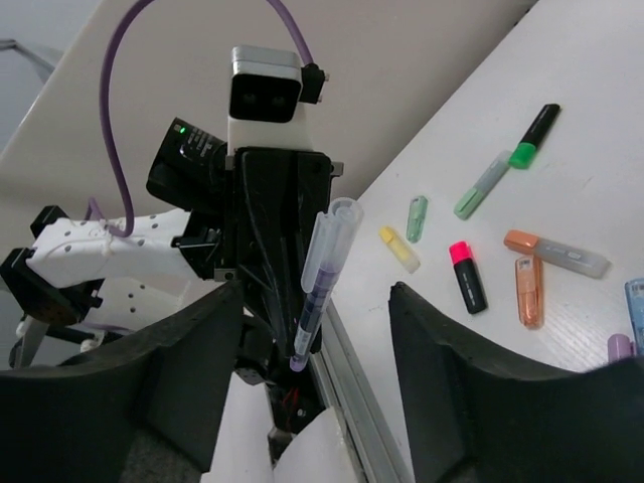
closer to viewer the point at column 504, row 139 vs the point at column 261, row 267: the point at column 261, row 267
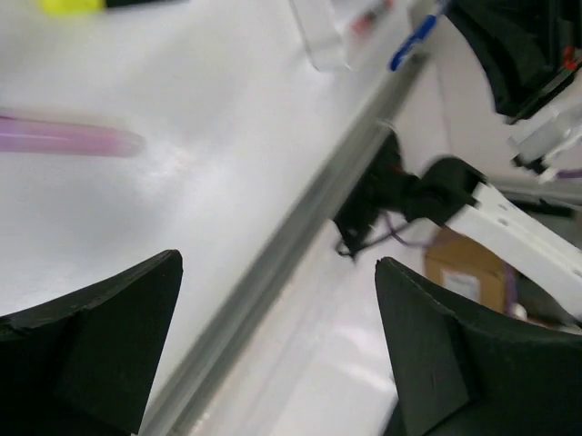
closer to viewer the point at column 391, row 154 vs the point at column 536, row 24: the point at column 536, row 24
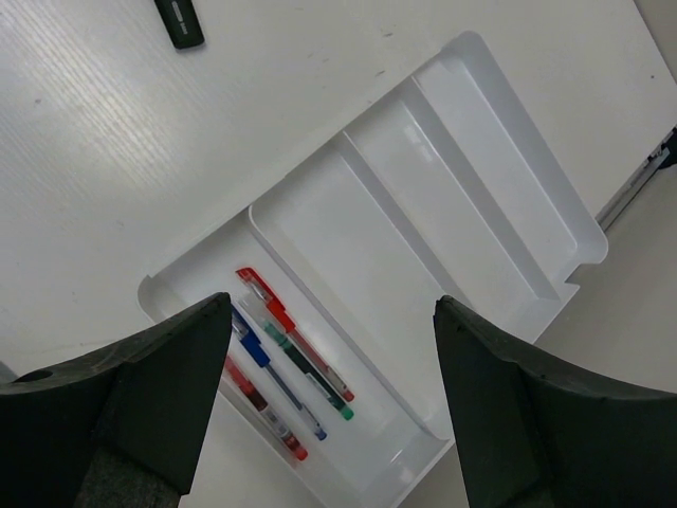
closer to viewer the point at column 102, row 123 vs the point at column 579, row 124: the point at column 102, row 123
